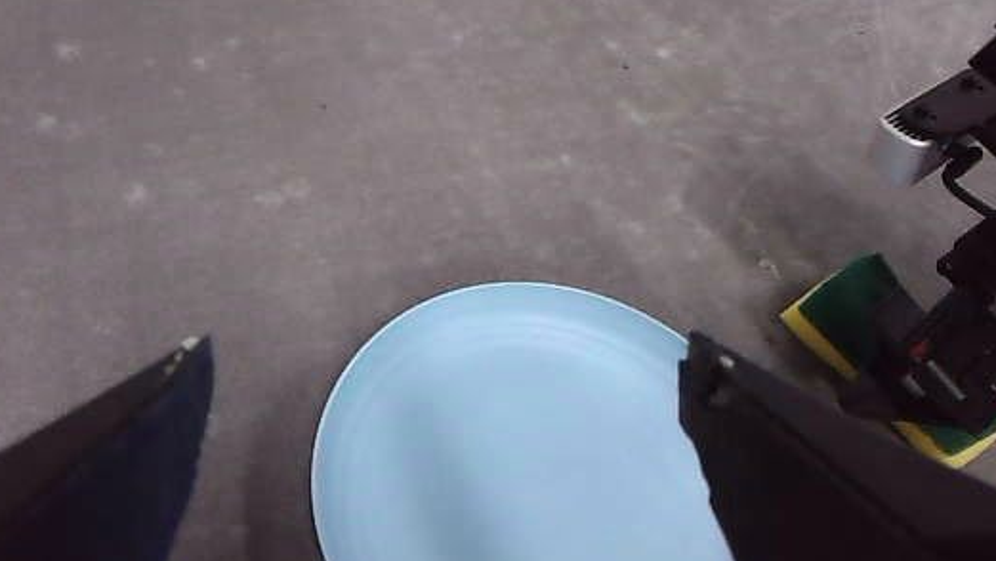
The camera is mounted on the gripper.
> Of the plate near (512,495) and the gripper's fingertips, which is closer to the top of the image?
the gripper's fingertips
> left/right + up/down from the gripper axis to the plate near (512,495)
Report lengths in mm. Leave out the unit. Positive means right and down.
+28, +181
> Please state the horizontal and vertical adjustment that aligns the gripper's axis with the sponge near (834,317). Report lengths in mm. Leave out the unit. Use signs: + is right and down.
+196, +143
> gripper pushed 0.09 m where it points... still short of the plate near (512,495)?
yes
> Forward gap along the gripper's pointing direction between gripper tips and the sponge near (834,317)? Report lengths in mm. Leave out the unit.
276
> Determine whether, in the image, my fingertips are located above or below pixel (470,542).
above
